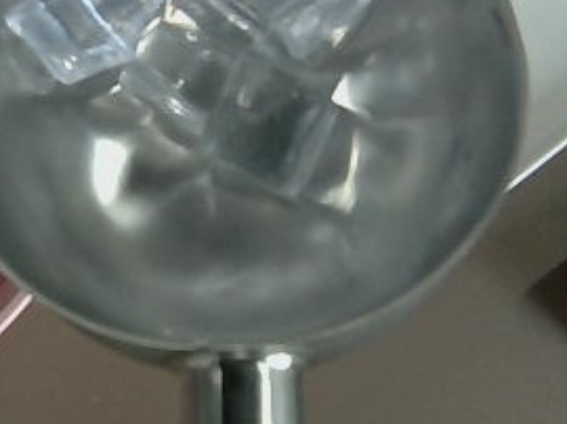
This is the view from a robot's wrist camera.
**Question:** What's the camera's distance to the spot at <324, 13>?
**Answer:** Depth: 0.160 m.

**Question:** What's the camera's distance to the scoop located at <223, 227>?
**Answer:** Depth: 0.149 m.

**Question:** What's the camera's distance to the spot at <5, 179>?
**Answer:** Depth: 0.150 m.

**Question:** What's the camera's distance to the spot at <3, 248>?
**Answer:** Depth: 0.145 m.

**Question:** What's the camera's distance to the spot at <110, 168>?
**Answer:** Depth: 0.154 m.

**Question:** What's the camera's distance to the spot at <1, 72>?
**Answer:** Depth: 0.154 m.

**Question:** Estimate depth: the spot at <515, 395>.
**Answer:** Maybe 0.353 m.

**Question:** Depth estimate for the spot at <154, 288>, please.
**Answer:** Roughly 0.144 m from the viewpoint.

